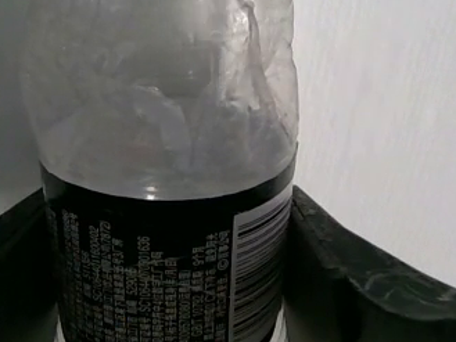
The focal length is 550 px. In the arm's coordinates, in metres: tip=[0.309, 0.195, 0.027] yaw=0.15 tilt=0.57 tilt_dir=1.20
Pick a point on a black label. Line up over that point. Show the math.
Black label: pixel (171, 281)
Spot straight below the gripper: (173, 195)
Error right in the image ≈ -0.014 m
Error up in the image ≈ 0.010 m (measured in the arm's xy plane; from this camera angle, the point appears below the landing spot)
Image right, in the arm's axes = (cos(yaw), sin(yaw)) = (cos(0.15), sin(0.15)) = (0.989, 0.149)
Image up, in the arm's axes = (-sin(yaw), cos(yaw)) = (-0.149, 0.989)
Move = error right · image right + error up · image up = -0.014 · (0.989, 0.149) + 0.010 · (-0.149, 0.989) = (-0.015, 0.008) m
Target = tip + move = (0.309, 0.195) + (-0.015, 0.008) = (0.294, 0.203) m
Distance to move = √((-0.015)² + 0.008²) = 0.017 m
Lined up before the move (within 0.02 m)? 0.017 < 0.02, so yes
